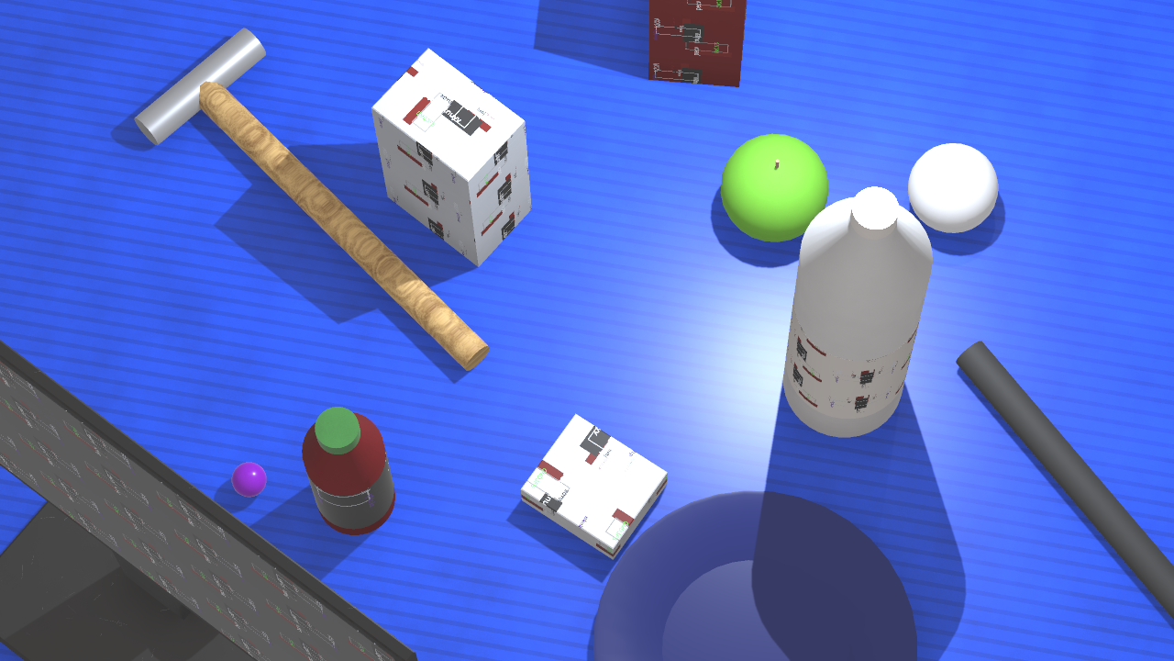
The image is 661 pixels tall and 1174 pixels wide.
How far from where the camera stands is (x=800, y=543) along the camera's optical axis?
82.83 inches

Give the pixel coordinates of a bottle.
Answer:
(856,313)

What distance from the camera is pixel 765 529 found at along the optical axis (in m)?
2.107

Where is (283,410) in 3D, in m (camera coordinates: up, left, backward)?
(-0.059, 0.223, -2.158)

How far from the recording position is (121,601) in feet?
6.874

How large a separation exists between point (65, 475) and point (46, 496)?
13.6 cm

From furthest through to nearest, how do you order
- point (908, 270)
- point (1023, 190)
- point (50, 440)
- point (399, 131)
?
1. point (1023, 190)
2. point (399, 131)
3. point (908, 270)
4. point (50, 440)

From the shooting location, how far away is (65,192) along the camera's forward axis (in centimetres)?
222.6

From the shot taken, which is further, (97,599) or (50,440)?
(97,599)

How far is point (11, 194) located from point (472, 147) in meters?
0.392

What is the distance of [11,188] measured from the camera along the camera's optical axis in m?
2.228

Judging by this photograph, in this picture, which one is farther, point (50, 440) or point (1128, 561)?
point (1128, 561)

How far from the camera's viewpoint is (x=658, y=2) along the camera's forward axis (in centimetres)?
213.6

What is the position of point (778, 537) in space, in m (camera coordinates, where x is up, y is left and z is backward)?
(-0.149, -0.137, -2.106)

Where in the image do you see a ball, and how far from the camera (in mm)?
(953,187), 2147 mm

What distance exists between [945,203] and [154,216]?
0.593 m

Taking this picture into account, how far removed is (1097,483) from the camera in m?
2.103

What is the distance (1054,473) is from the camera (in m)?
2.113

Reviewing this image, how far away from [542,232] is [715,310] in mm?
144
